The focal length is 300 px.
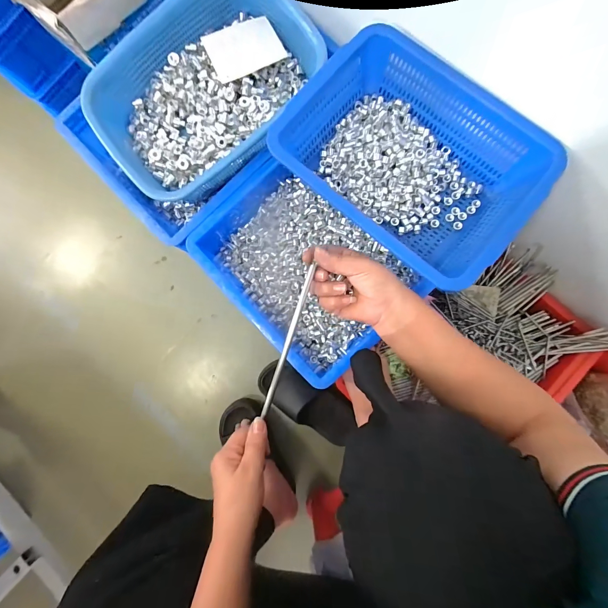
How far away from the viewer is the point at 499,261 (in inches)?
22.79

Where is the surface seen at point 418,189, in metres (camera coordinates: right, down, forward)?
(0.166, -0.166, 0.440)

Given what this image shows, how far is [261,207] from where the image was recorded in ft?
1.658

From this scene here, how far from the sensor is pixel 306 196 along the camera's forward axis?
0.485 meters

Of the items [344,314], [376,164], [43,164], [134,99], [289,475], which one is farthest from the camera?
[43,164]

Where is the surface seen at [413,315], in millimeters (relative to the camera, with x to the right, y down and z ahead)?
(123, 13, 343)

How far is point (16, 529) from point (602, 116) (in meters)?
1.511

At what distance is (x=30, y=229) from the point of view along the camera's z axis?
3.067ft

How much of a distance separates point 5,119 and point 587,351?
156.9 centimetres

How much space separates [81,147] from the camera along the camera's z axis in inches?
19.47

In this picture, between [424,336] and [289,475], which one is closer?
[424,336]

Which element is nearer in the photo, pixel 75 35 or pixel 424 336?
pixel 424 336

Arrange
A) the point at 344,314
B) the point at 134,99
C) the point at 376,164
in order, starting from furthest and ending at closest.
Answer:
the point at 134,99 → the point at 376,164 → the point at 344,314

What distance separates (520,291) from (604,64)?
53.6cm

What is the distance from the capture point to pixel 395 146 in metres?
0.436

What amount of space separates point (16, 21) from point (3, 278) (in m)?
0.671

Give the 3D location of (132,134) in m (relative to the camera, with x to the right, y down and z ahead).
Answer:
(-0.295, -0.290, 0.522)

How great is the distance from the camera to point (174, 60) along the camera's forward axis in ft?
1.624

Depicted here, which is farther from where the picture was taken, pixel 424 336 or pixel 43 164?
pixel 43 164

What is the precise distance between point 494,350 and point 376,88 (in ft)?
1.604

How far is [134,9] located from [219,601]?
2.556 ft

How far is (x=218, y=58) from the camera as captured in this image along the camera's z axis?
46.5cm

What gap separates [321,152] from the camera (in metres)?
0.462
